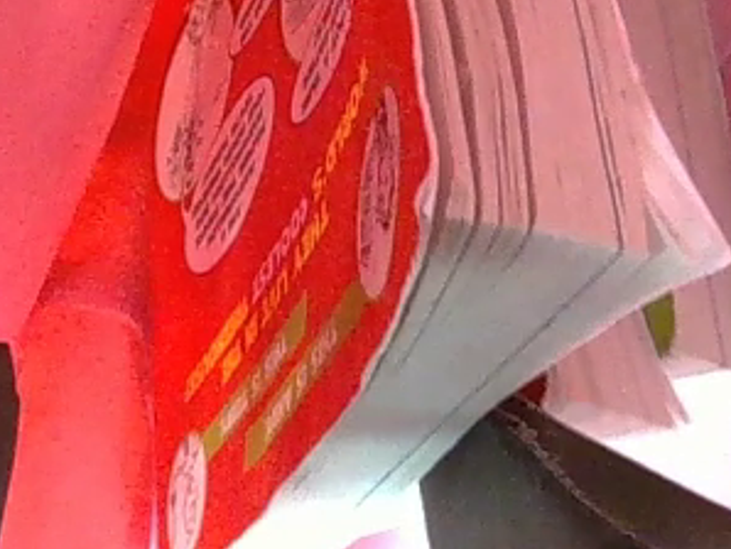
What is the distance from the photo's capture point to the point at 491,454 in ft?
0.363

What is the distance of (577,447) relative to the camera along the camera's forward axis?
0.106 metres

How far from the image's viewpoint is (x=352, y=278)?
0.328 ft

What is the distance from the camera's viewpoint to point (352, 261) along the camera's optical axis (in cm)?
10.0

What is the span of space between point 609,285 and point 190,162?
93 millimetres

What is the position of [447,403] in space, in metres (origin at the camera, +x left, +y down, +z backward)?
(-0.008, 0.014, -0.105)

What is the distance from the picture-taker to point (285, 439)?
0.116 metres

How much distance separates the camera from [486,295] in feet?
0.294

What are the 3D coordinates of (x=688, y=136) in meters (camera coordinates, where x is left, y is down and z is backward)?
(-0.050, -0.022, -0.158)

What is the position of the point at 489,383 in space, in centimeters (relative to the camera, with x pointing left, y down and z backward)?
(-1.2, 1.1, -10.3)

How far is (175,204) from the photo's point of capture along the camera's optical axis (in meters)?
0.168

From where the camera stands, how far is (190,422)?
14.8 cm

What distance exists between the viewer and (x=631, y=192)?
0.287 ft
